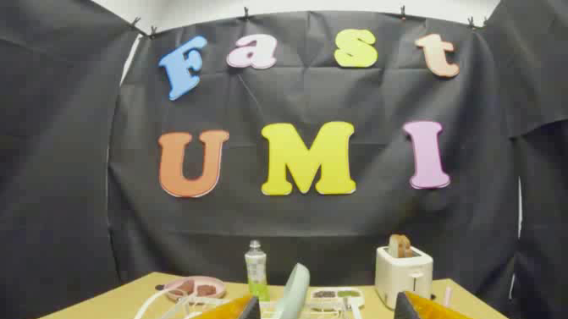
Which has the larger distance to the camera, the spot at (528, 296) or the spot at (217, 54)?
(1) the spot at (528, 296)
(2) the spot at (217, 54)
2
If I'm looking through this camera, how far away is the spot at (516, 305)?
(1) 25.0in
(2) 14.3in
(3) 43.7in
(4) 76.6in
1
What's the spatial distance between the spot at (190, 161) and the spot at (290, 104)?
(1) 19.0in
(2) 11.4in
1
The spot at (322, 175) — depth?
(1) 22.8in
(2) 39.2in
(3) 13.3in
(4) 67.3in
2
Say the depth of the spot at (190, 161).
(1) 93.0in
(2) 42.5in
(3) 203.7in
2
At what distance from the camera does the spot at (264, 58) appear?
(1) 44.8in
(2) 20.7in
1
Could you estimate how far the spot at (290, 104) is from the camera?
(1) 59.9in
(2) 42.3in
2
